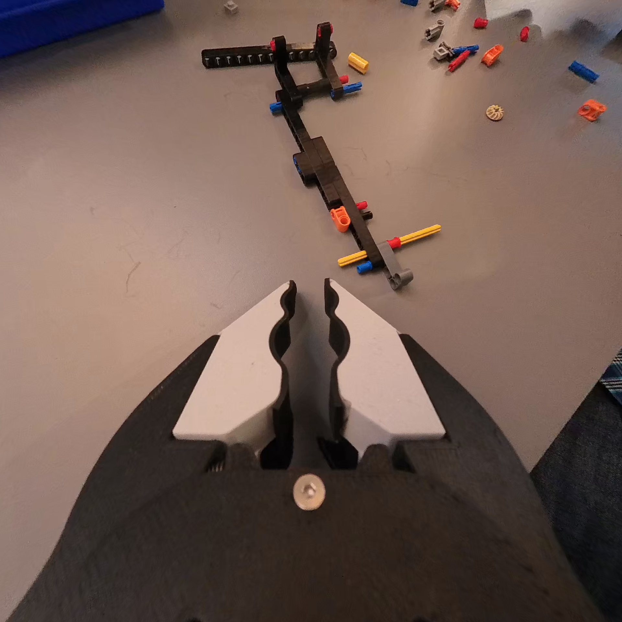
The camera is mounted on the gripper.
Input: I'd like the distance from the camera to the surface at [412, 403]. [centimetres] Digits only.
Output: 7
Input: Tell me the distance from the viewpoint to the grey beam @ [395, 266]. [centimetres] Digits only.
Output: 16
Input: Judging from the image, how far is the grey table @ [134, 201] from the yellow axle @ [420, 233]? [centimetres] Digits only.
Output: 18
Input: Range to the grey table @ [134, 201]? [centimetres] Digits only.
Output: 17
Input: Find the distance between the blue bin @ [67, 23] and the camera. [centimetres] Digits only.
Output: 19
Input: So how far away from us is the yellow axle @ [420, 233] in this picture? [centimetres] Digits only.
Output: 17
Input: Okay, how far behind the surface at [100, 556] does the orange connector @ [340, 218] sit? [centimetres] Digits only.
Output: 12
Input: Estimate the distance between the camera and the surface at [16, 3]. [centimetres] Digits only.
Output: 16
